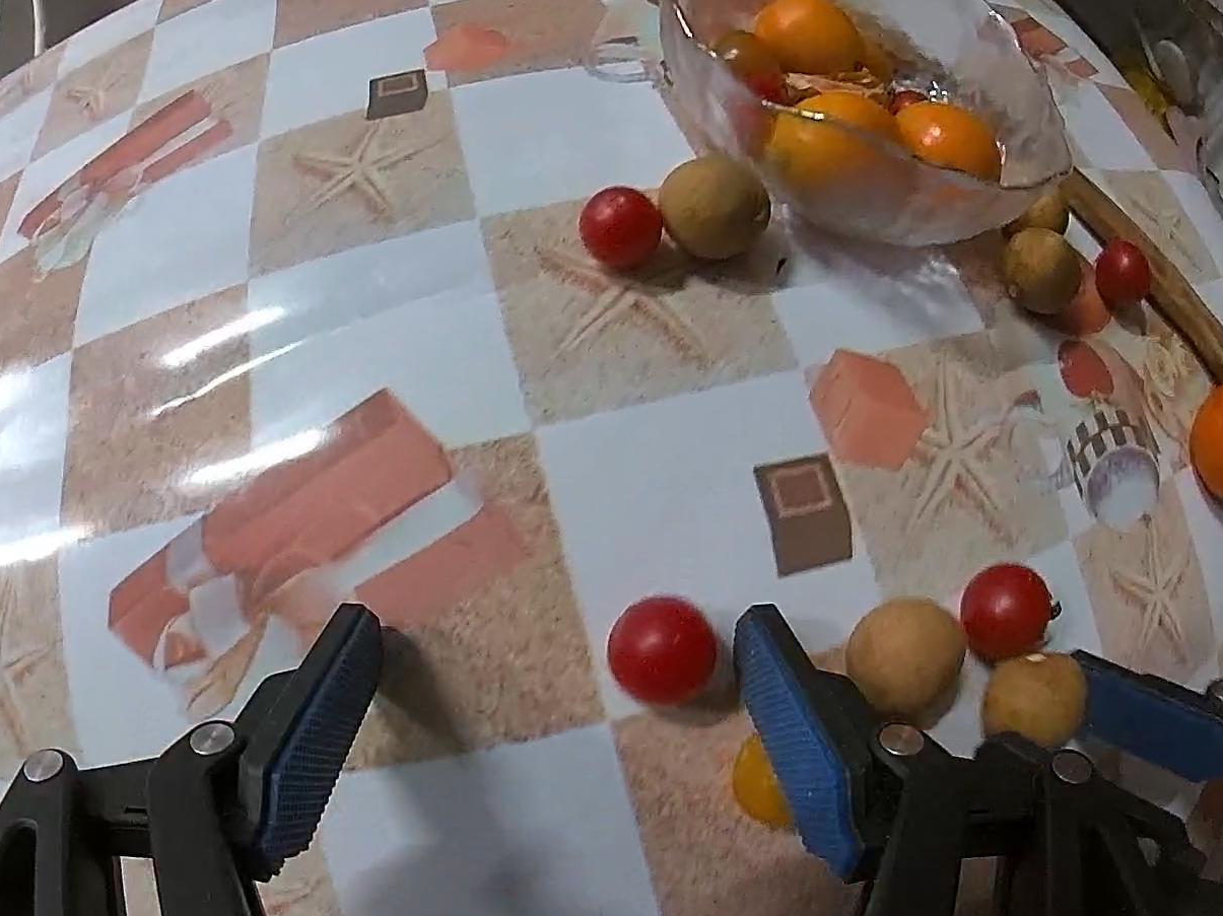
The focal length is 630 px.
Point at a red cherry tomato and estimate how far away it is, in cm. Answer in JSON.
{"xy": [665, 650], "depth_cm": 10.8}
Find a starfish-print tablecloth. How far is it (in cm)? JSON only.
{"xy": [368, 285], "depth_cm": 15.2}
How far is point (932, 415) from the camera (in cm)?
13.8
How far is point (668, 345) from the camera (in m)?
0.14
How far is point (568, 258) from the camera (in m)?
0.15
